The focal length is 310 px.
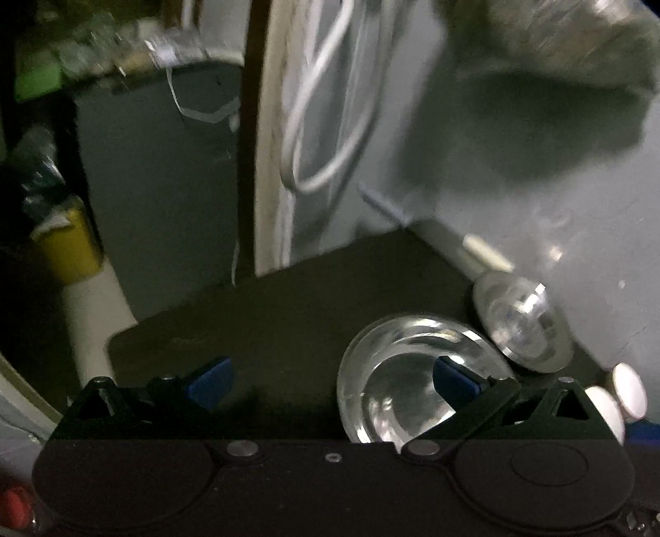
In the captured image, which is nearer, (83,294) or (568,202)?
(568,202)

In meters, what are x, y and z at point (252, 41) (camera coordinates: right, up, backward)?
(-0.162, 0.467, -0.452)

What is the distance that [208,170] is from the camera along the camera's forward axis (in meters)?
0.83

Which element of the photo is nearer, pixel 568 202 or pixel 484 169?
pixel 568 202

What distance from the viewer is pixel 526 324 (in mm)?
314

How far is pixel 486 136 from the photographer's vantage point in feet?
1.20

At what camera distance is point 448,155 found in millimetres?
427

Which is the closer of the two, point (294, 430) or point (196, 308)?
point (294, 430)

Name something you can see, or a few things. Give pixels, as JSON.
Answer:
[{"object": "steel plate", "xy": [406, 384]}, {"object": "yellow bin", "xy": [68, 247]}]

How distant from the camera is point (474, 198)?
42.2 centimetres

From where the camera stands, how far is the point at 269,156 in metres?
0.56

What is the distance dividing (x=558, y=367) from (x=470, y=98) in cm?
37.3

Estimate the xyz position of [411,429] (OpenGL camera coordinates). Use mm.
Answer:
(55, -106, -198)

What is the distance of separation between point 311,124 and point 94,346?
1109mm

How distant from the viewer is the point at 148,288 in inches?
36.74

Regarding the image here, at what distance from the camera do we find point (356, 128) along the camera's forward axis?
485 mm

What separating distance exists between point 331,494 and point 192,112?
0.89 meters

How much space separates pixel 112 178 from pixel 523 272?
3.115 feet
